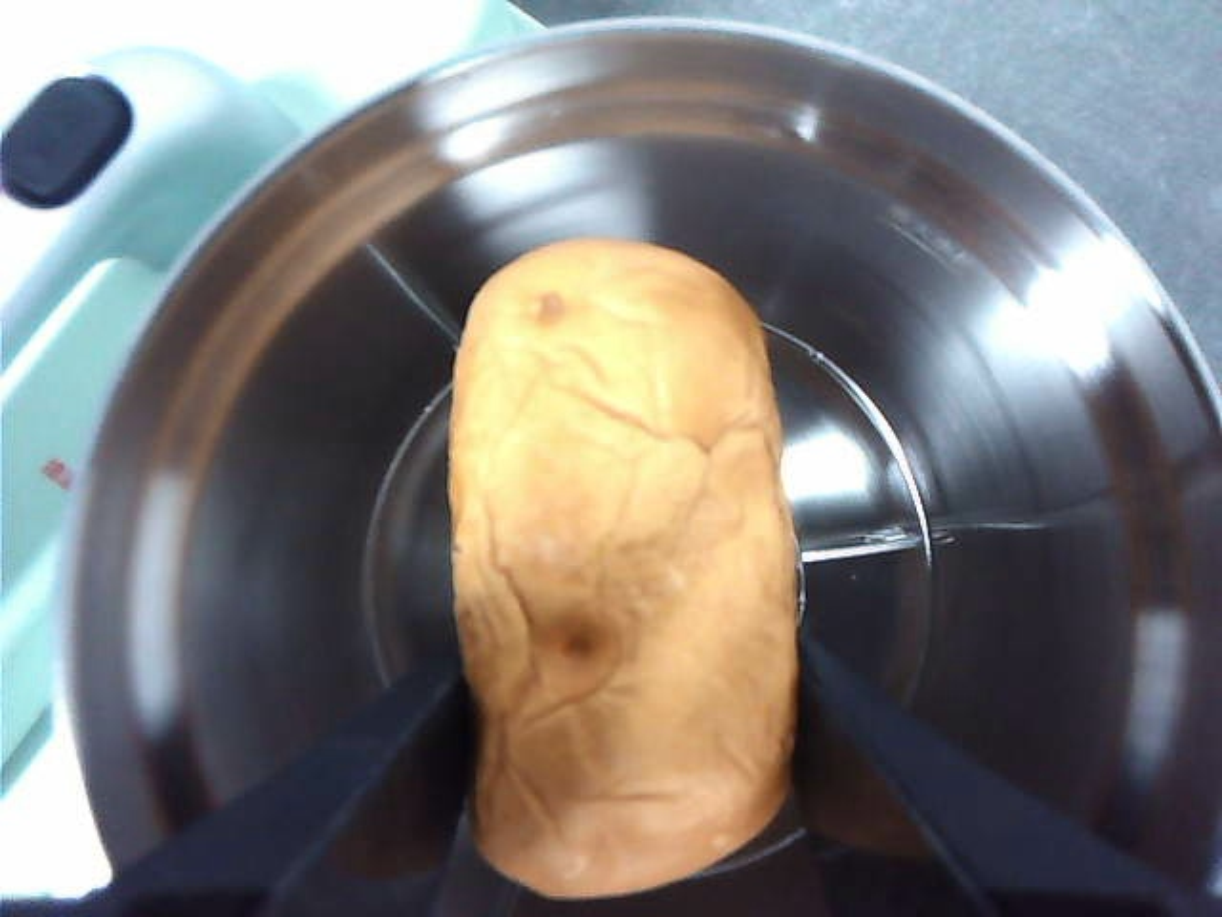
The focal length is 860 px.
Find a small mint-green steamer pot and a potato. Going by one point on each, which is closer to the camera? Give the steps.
Small mint-green steamer pot: pixel (1033, 480), depth ≈ 13.7 cm
Potato: pixel (611, 574), depth ≈ 10.5 cm
Comparison: 10.5 < 13.7
Closer: potato
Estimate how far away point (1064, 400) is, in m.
0.13
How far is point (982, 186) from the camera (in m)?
0.12
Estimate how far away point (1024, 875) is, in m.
0.07
